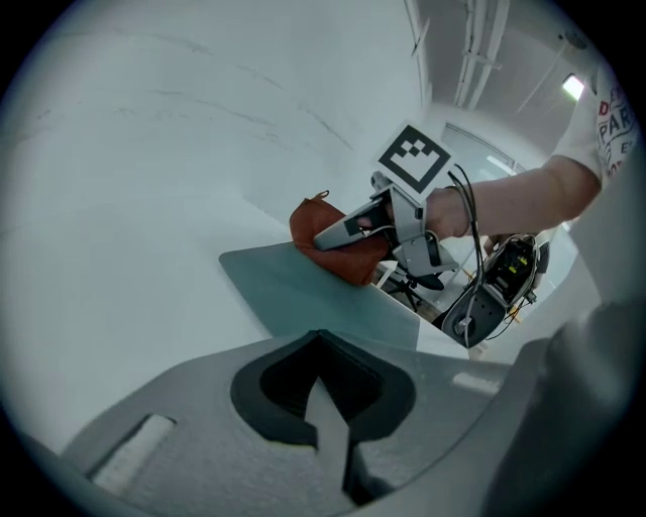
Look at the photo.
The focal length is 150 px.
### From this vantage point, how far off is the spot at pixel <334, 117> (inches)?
Around 17.9in.

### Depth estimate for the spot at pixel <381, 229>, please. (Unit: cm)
Around 16.8cm.

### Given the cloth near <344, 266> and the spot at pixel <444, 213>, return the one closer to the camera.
The spot at pixel <444, 213>.

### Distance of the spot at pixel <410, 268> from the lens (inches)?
Around 6.4in.

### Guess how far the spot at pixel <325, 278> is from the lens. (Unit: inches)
Around 8.3in.

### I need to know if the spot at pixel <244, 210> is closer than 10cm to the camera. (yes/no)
No.

